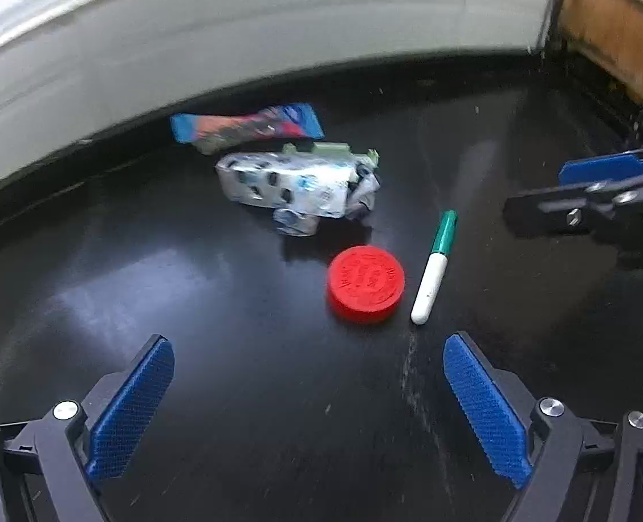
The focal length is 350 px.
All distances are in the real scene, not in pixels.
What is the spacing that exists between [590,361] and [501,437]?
8.07 inches

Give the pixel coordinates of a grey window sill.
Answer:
[190,41]

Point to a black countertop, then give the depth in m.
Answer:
(202, 440), 0.177 m

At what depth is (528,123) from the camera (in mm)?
369

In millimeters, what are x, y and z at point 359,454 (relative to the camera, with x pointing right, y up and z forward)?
(23, -110, 176)

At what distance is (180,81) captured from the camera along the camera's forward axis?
292mm

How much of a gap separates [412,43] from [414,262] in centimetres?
30.1

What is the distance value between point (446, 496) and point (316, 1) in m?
0.423

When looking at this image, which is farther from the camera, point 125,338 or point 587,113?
point 587,113

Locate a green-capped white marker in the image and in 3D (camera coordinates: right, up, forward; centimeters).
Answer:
[434,266], at (7.7, -0.5, 23.2)

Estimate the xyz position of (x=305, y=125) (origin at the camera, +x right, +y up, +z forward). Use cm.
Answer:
(-1.5, 13.5, 32.9)

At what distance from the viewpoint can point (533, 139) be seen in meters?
0.348

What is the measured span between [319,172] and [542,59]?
1.746ft

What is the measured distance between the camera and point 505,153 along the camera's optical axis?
328 mm

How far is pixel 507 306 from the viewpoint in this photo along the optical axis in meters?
0.229

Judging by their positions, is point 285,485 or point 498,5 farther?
point 498,5

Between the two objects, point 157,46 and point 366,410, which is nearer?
point 366,410

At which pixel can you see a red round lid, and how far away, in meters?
[365, 284], 0.220 meters

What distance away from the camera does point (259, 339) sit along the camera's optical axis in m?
0.216

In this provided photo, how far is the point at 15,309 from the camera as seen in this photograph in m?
0.214

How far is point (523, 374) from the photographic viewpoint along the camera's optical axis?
0.655 ft
